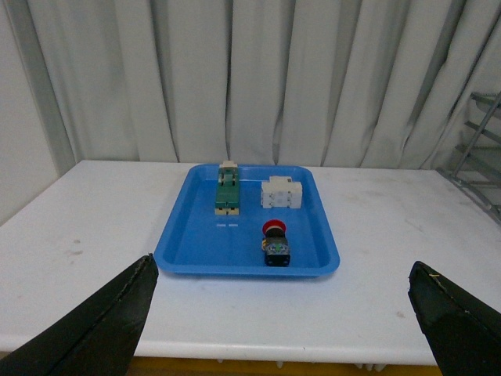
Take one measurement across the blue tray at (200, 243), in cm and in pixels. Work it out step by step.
Actual span ≈ 26.0 cm
Edges: (168, 219), (327, 222)
Span in the image = √((327 - 168)² + (222 - 219)²) = 159 px
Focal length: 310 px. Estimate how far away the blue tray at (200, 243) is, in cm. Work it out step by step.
Distance = focal length · actual span / span in the image = 310 · 26.0 / 159 = 50.7 cm
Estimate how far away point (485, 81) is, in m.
0.618
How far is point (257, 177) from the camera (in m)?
0.678
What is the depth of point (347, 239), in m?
0.536
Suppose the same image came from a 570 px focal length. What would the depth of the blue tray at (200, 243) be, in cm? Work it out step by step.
Distance = focal length · actual span / span in the image = 570 · 26.0 / 159 = 93.2 cm
